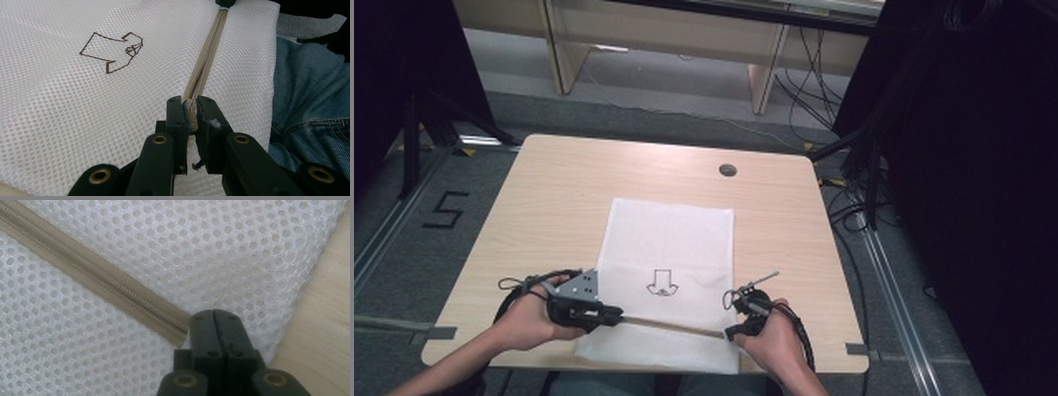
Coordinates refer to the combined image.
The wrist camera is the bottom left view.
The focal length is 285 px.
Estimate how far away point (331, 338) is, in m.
0.106
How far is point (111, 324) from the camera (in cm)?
10.0
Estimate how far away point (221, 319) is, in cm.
8.6
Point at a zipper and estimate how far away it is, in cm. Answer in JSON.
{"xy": [72, 256], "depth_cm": 12.5}
